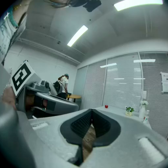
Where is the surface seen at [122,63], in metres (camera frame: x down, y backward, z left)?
(-0.650, -1.205, -1.180)

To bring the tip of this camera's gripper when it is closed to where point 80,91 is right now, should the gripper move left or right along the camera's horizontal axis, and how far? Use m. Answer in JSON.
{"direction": "left", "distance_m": 0.216}

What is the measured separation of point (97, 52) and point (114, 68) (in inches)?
54.01

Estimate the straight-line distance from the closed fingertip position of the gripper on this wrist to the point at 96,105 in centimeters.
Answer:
179.2

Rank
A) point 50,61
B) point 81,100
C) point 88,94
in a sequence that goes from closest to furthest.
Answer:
point 88,94 < point 81,100 < point 50,61

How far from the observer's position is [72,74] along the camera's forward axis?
10.982 ft

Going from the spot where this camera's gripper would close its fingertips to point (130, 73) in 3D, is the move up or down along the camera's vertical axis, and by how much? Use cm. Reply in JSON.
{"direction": "up", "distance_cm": 35.4}

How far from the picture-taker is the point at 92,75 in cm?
213.8

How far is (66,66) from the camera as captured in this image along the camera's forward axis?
10.426ft

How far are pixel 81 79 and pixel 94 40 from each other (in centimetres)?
229.6

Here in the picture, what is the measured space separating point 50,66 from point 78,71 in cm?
175.6

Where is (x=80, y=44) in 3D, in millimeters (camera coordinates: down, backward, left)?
(-2419, -2622, 273)

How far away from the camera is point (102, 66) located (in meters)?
1.795

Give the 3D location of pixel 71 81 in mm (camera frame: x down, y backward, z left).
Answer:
(-161, -3285, 816)

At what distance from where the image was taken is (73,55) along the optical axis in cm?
321.7

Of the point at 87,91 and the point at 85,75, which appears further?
the point at 85,75

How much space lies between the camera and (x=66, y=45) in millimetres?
2547

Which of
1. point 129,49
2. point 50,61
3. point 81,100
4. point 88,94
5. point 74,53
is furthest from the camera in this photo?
point 74,53

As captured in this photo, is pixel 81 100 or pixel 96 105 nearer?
pixel 96 105

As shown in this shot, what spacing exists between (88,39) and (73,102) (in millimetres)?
3317

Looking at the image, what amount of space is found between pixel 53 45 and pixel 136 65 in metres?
4.107

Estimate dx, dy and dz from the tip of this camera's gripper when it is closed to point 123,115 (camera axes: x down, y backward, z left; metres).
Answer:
(0.521, -0.503, -0.669)

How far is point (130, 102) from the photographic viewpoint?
0.853 metres

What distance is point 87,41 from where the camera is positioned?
2319 millimetres

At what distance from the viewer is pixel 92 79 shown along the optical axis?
2.101 meters

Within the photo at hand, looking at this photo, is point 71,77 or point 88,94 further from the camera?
point 71,77

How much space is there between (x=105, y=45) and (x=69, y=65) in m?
2.485
